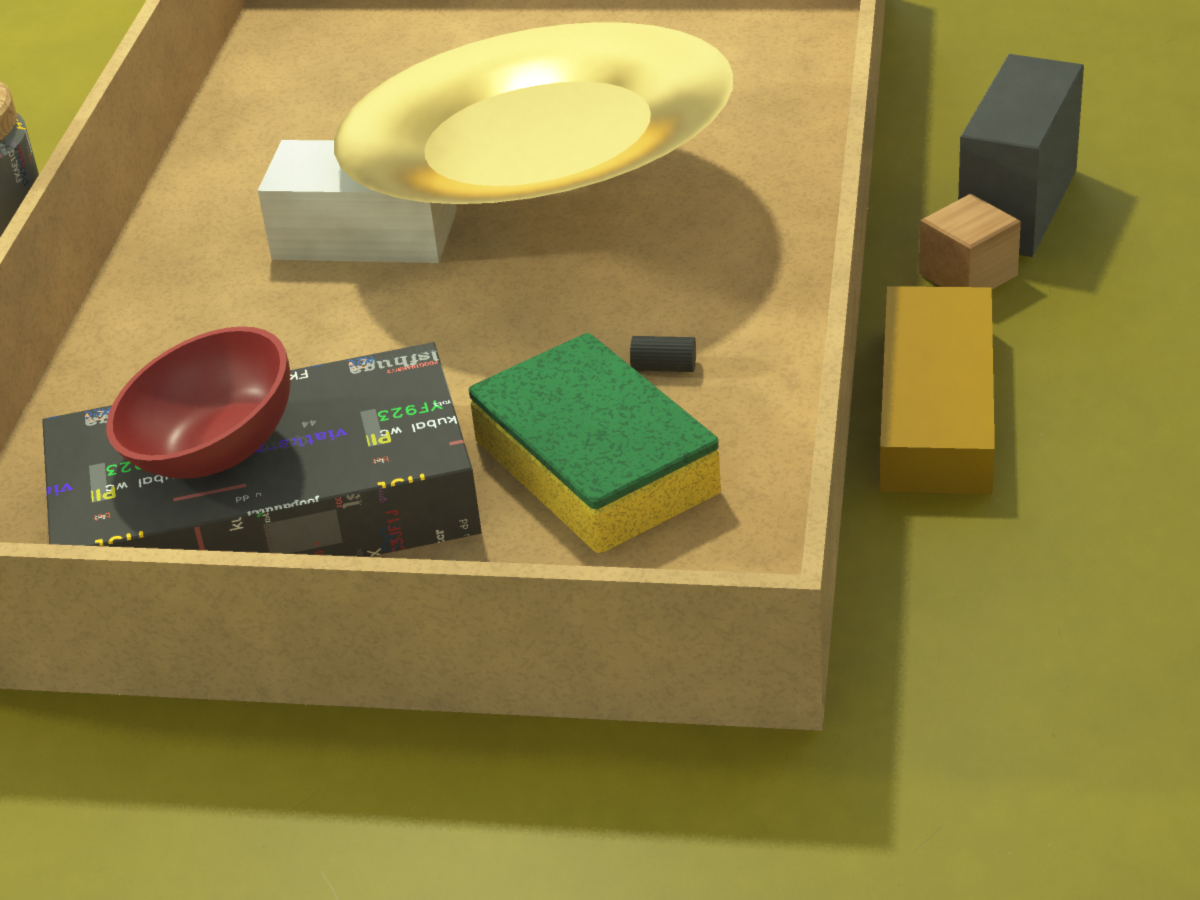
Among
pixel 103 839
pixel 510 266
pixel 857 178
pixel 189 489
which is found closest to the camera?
pixel 103 839

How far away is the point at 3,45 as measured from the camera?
1.356 meters

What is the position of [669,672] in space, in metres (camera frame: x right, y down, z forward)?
(0.027, 0.086, 0.856)

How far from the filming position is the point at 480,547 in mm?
959

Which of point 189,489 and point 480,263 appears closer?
point 189,489

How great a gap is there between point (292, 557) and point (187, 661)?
2.93 inches

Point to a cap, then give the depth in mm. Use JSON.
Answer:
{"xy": [663, 353], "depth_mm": 1036}

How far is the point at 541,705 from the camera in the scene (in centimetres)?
87.8

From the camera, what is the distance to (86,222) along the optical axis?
1.130 metres

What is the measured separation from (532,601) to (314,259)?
0.358m

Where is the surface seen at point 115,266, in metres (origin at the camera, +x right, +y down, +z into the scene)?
(-0.252, -0.095, 1.151)

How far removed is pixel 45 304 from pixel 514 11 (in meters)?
0.386

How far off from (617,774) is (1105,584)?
0.223m

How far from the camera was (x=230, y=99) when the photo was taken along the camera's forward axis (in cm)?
127.8

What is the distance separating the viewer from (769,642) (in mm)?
839

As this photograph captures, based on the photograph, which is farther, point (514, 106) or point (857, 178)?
point (514, 106)

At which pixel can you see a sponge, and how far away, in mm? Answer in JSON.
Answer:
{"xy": [595, 441], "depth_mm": 959}

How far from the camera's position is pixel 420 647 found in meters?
0.867

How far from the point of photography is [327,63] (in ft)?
4.272
